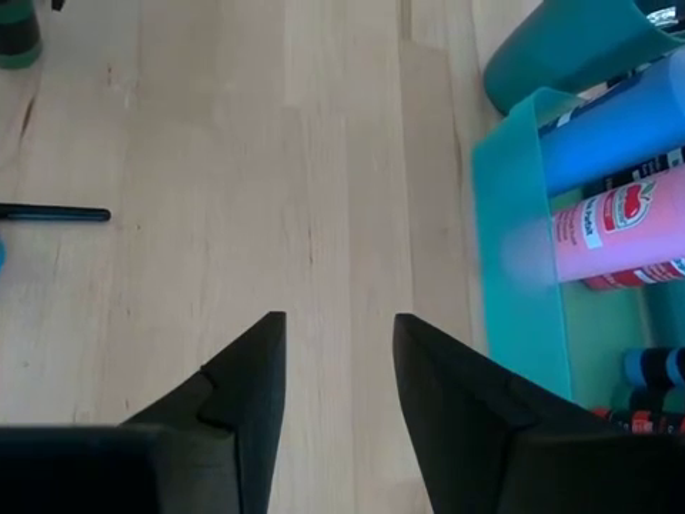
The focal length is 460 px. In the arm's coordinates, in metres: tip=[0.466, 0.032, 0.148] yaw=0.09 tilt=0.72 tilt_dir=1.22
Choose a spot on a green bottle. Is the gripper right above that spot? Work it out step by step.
Green bottle: pixel (0, 20)
Where the gripper would land: (219, 364)
Error right in the image ≈ -0.120 m
Error up in the image ≈ 0.153 m
Image right, in the arm's axes = (cos(yaw), sin(yaw)) = (cos(0.09), sin(0.09)) = (0.996, 0.090)
Image up, in the arm's axes = (-sin(yaw), cos(yaw)) = (-0.090, 0.996)
Move = error right × image right + error up × image up = -0.120 × (0.996, 0.090) + 0.153 × (-0.090, 0.996) = (-0.133, 0.142) m
Target = tip + move = (0.466, 0.032) + (-0.133, 0.142) = (0.333, 0.174) m
Length of the move = √((-0.133)² + 0.142²) = 0.195 m
Lined up (within 0.02 m)? 0.195 ≥ 0.02, so no
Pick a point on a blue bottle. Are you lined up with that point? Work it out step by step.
Blue bottle: pixel (664, 109)
Where the gripper would land: (219, 364)
Error right in the image ≈ 0.204 m
Error up in the image ≈ 0.128 m
Image right, in the arm's axes = (cos(yaw), sin(yaw)) = (cos(0.09), sin(0.09)) = (0.996, 0.090)
Image up, in the arm's axes = (-sin(yaw), cos(yaw)) = (-0.090, 0.996)
Move = error right × image right + error up × image up = 0.204 × (0.996, 0.090) + 0.128 × (-0.090, 0.996) = (0.192, 0.146) m
Target = tip + move = (0.466, 0.032) + (0.192, 0.146) = (0.658, 0.178) m
Length of the move = √(0.192² + 0.146²) = 0.241 m
Lined up (within 0.02 m)? 0.241 ≥ 0.02, so no
